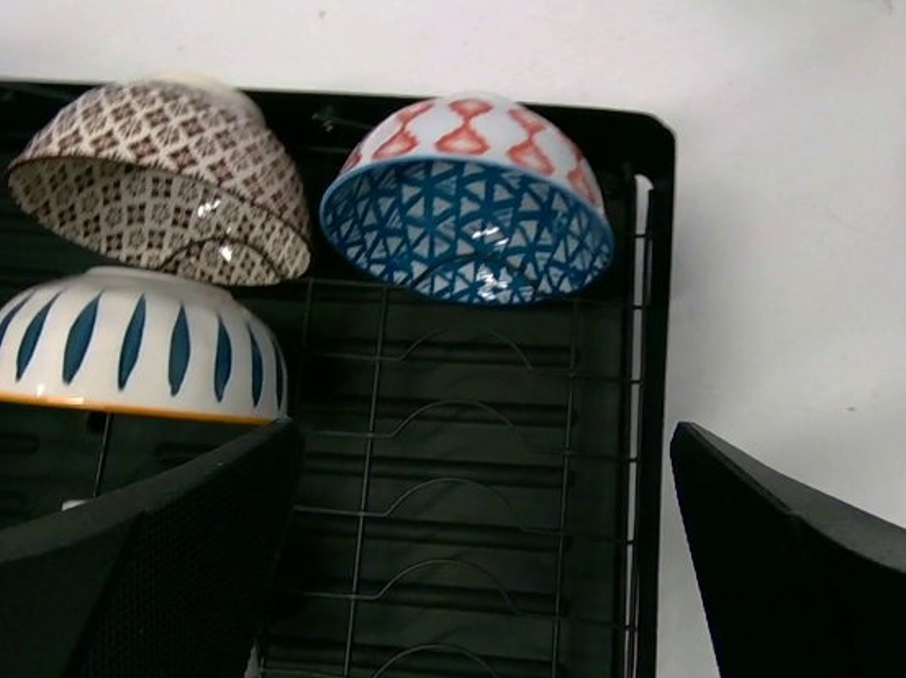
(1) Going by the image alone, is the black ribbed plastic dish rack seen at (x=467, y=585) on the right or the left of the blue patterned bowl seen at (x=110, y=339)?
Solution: Right.
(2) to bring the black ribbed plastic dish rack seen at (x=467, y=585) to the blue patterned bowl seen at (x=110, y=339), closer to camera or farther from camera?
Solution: Closer.
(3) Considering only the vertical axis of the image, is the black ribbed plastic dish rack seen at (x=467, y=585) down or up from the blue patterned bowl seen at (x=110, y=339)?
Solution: Down.
